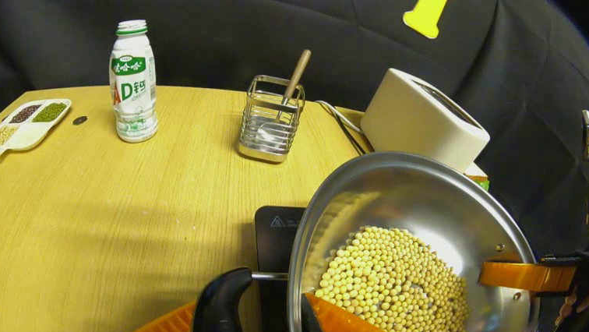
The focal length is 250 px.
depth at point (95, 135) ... 30.6 centimetres.
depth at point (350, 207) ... 21.4 centimetres.
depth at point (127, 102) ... 26.7 centimetres.
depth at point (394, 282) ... 19.1 centimetres.
